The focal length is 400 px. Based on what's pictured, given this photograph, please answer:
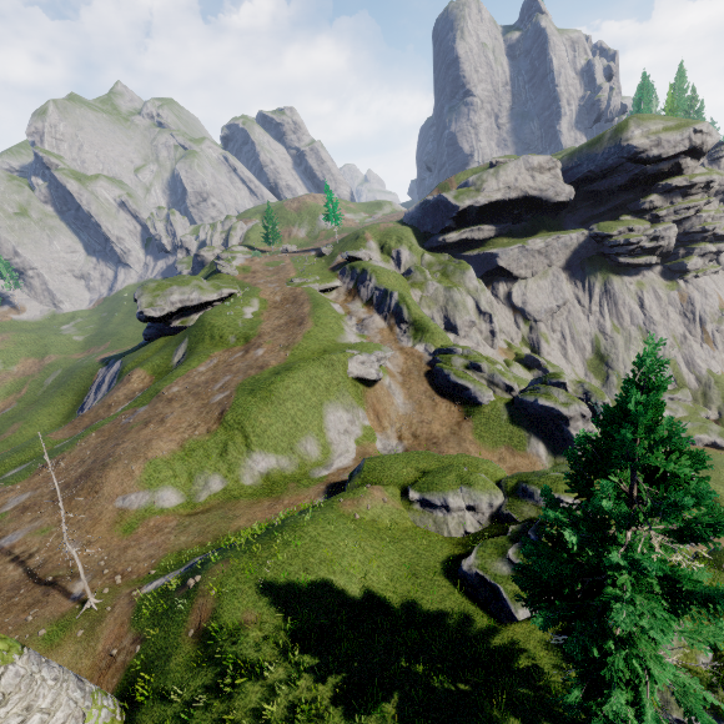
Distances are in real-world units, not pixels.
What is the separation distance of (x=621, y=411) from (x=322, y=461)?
25198mm

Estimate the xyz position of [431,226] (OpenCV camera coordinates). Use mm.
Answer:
(11914, -23416, 68332)

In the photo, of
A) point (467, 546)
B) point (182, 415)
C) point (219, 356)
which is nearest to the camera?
point (467, 546)

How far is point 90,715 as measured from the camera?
13559 millimetres

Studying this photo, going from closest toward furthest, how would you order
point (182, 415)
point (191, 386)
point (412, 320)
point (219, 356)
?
point (182, 415)
point (191, 386)
point (219, 356)
point (412, 320)

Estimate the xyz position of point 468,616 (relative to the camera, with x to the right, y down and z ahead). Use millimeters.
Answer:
(4409, 10492, 16826)

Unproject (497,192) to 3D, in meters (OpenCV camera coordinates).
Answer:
(21.66, -27.14, 63.36)

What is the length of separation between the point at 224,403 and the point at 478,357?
24.2 m

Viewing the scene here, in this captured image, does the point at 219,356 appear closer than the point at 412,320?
Yes

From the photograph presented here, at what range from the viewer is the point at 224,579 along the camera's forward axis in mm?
17241

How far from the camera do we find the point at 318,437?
3263 centimetres

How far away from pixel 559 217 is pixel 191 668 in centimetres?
7983

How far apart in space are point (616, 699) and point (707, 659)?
26.8 feet

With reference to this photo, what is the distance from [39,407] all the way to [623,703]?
73.8 metres

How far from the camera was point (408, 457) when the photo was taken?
85.3ft

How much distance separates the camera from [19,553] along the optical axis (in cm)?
2338

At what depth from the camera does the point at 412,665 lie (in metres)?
14.5

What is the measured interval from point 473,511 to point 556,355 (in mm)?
48034

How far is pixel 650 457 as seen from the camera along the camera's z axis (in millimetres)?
8964

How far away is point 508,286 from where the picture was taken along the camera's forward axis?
2597 inches

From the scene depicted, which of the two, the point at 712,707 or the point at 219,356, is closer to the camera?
the point at 712,707

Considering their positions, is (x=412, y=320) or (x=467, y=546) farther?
(x=412, y=320)

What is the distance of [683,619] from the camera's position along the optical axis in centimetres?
1053
